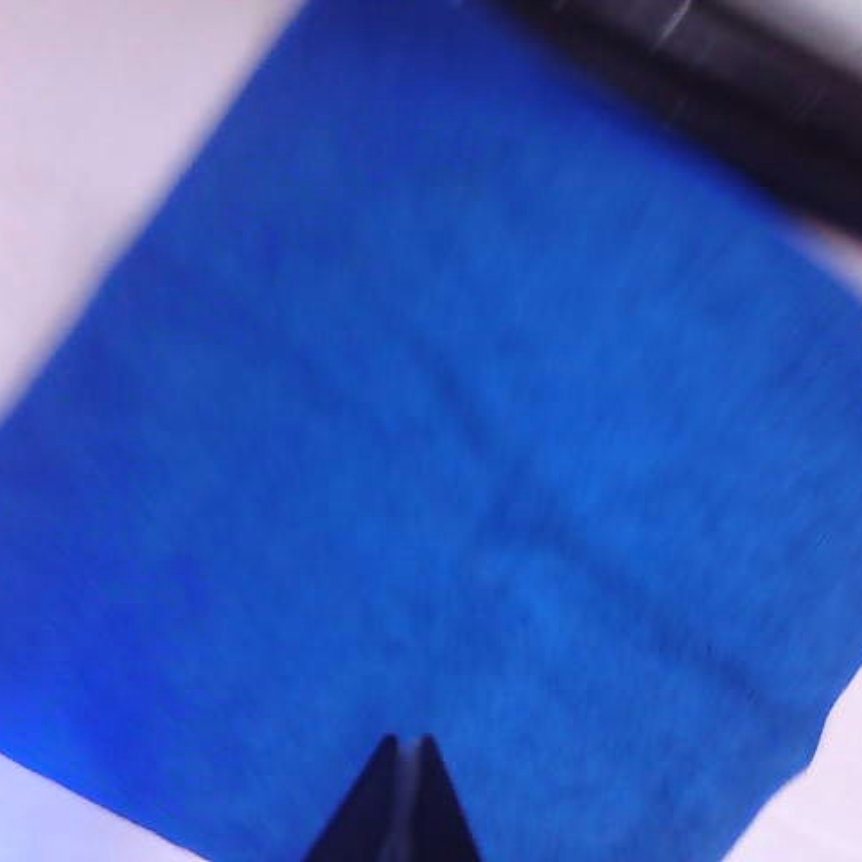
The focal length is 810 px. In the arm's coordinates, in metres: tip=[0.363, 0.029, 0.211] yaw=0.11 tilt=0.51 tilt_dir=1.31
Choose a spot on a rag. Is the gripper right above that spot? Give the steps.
Rag: pixel (473, 485)
Going straight down, the gripper lands at: (356, 497)
Offset right in the picture ≈ 0.040 m
Offset up in the picture ≈ 0.004 m
Picture right, in the arm's axes = (cos(yaw), sin(yaw)) = (cos(0.11), sin(0.11)) = (0.994, 0.110)
Picture up, in the arm's axes = (-sin(yaw), cos(yaw)) = (-0.110, 0.994)
Move = offset right · picture right + offset up · picture up = 0.040 · (0.994, 0.110) + 0.004 · (-0.110, 0.994) = (0.039, 0.008) m
New position = tip + move = (0.363, 0.029) + (0.039, 0.008) = (0.402, 0.037) m
Distance to move = √(0.039² + 0.008²) = 0.040 m
Lined up (within 0.02 m)? 0.040 ≥ 0.02, so no
